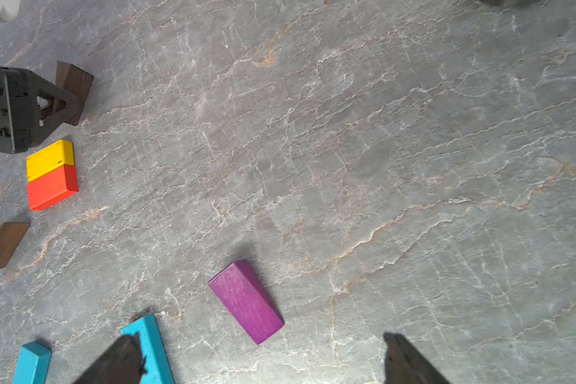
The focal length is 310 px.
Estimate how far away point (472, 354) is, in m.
0.211
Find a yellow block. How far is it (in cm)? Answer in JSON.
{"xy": [57, 156], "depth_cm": 35.7}
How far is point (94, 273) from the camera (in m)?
0.331
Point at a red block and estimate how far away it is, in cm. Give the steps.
Pixel: (51, 187)
Edges: (28, 199), (76, 175)
Size in pixels = sqrt((76 - 28)**2 + (199 - 175)**2) = 54 px
Actual size ~ 6.3 cm
Distance from the camera = focal length * actual size / size in pixels = 310 * 6.3 / 54 = 36.2 cm
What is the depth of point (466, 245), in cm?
22.1
